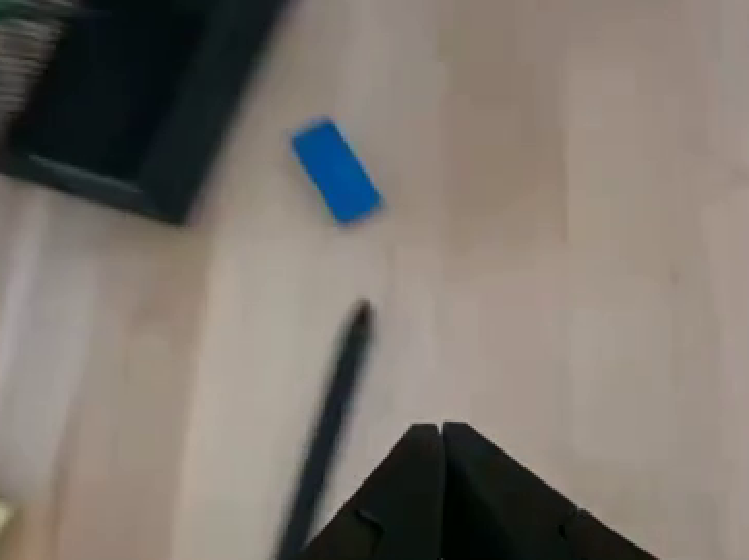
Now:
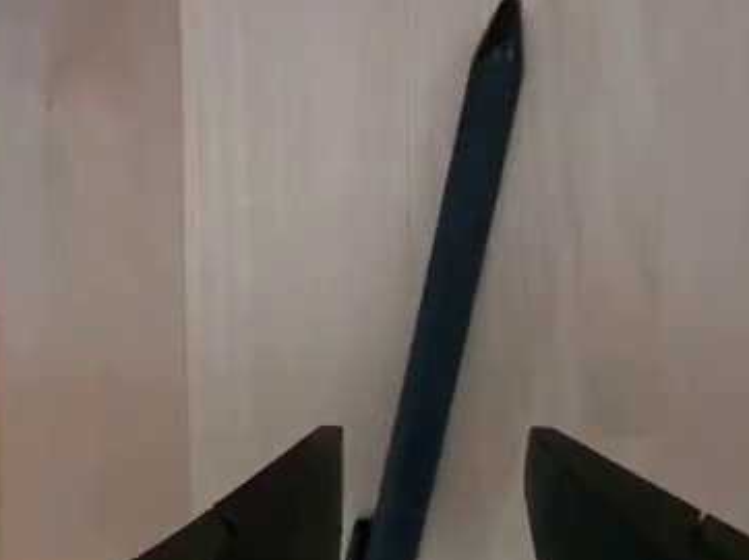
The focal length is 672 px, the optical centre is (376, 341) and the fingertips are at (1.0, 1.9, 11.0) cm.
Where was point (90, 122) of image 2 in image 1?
[149, 344]
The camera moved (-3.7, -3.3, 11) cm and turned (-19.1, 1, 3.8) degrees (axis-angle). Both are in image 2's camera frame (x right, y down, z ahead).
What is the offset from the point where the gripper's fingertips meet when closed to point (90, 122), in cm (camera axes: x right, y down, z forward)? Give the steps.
Same point in image 1: (149, 344)
Lens distortion: small
With the camera's turn undone = (149, 344) rotated by (19.1, -1, -3.8) degrees = (116, 128)
Disparity in x = 116 - 90 = 26 px
Pixels from centre = 116 - 376 = -260 px
Depth = (focal length * move right - pixels from centre * move ahead) / disparity = (672 * (-3.7) - (-260) * 11) / 26 = (-2486.4 - (-2860)) / 26 = 373.6 / 26 = 14.4 cm
Right of the camera = (x - centre x) * depth / focal length = (90 - 376) * 14.4 / 672 = -6.1 cm
Down from the camera = (y - centre y) * depth / focal length = (122 - 341) * 14.4 / 672 = -4.7 cm
From the fingertips = (right, down, depth) - fingertips = (-6.1, -4.7, 14.4) - (1.0, 1.9, 11.0) = (-7.1, -6.6, 3.4) cm
Between the fingers? no
